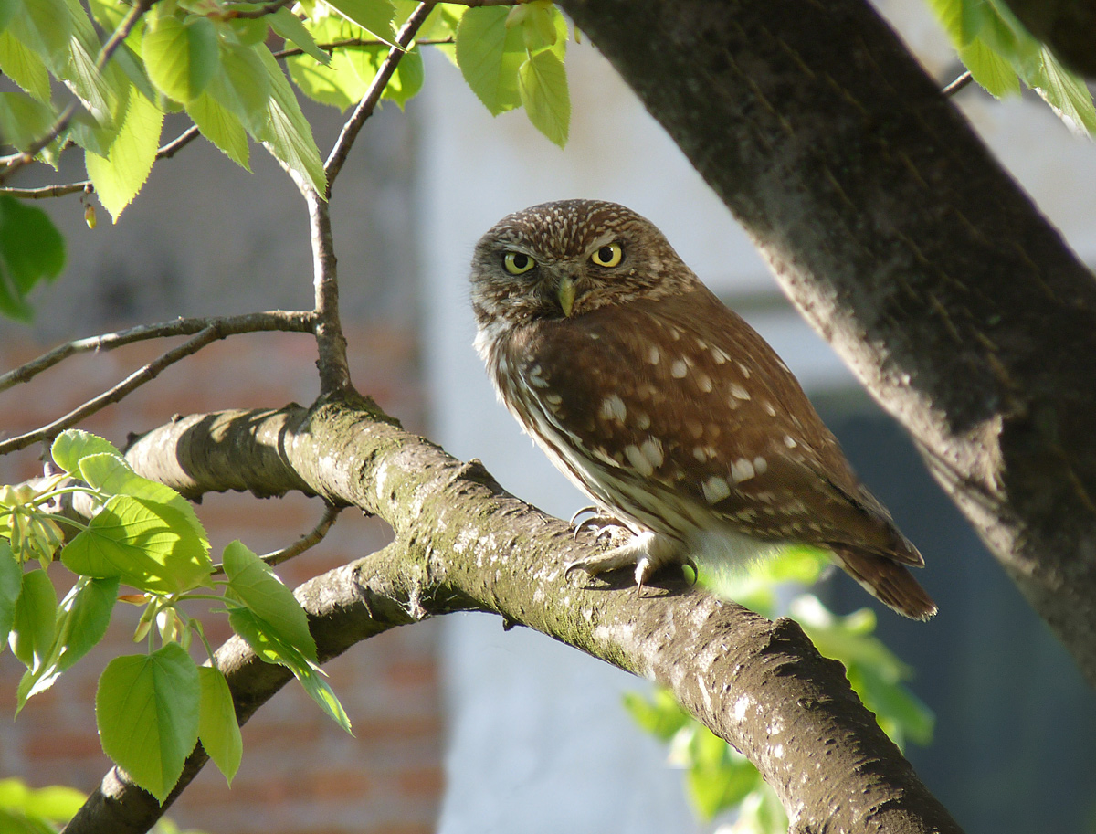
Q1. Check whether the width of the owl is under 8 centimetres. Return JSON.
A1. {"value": false}

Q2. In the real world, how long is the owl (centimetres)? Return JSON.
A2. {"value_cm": 21.0}

